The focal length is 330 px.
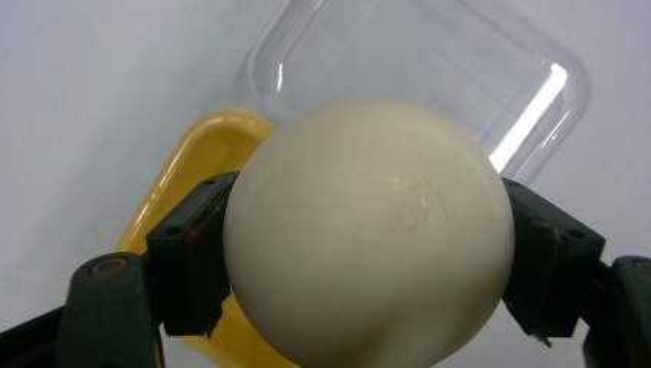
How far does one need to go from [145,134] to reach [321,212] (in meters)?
0.141

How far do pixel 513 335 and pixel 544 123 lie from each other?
107 mm

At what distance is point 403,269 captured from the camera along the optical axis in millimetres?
68

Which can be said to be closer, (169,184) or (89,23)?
(169,184)

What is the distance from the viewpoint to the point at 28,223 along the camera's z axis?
17.8 cm

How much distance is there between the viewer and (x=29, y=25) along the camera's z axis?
17.0 cm

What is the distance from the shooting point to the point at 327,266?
6.8 cm

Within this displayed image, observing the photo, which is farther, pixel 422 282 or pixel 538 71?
pixel 538 71

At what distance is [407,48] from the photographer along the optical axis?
16.0 cm

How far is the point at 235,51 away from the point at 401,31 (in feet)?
0.268

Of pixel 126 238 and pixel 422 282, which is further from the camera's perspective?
pixel 126 238

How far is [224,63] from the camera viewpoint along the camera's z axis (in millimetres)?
165

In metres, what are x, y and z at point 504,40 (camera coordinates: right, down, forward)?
(0.086, -0.068, 0.157)

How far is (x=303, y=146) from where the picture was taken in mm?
73

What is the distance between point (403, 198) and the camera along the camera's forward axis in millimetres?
68

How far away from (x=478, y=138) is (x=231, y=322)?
153 millimetres

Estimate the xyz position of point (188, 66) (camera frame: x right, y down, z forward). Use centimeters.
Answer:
(-6.8, -5.9, 16.7)

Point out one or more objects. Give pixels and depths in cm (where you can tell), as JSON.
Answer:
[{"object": "smooth cream-white ball", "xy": [369, 233], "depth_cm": 6.8}, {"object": "clear lid", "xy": [429, 69]}, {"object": "yellow tray", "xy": [191, 164], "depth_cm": 13.7}]
